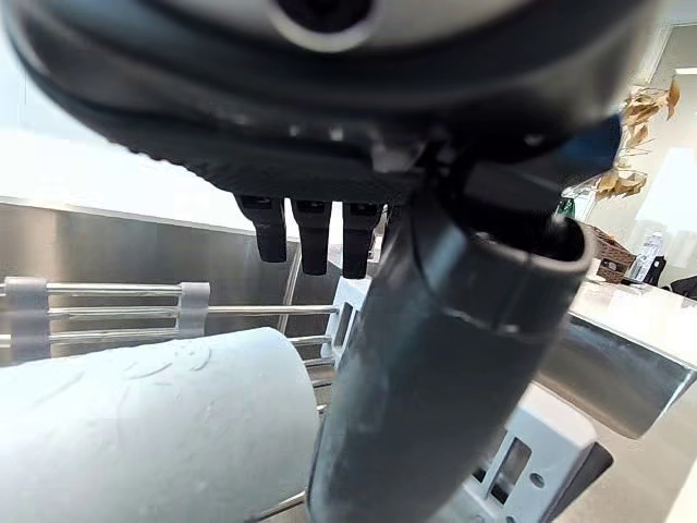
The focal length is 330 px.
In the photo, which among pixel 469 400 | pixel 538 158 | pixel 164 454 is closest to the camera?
pixel 538 158

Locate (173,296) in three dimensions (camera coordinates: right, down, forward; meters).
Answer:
(-0.137, 0.017, 0.237)

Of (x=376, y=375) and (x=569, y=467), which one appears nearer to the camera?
(x=376, y=375)

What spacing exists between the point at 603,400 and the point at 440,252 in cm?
48.1

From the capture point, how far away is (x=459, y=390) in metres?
0.083

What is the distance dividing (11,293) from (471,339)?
0.210 metres

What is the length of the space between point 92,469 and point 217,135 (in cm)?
11.0

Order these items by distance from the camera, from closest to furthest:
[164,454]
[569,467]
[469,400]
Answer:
[469,400] < [164,454] < [569,467]

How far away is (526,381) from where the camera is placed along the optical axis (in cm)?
8.6

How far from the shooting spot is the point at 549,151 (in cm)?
6.0

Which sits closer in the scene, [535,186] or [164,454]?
[535,186]

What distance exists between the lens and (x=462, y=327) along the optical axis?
7.5 centimetres

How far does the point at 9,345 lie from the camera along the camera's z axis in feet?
0.521

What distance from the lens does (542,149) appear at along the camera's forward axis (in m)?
0.060

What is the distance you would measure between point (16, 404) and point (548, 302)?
0.168 metres

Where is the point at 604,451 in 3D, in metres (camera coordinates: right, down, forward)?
(0.117, 0.087, 0.161)

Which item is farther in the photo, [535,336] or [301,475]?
[301,475]

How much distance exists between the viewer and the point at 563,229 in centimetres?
7.3

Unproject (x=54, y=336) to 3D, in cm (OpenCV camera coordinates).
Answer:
(-16.7, 3.4, 17.8)

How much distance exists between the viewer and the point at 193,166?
0.234 ft

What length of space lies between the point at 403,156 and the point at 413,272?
2.6cm

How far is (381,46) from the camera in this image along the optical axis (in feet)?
0.164

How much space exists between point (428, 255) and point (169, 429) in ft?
0.367
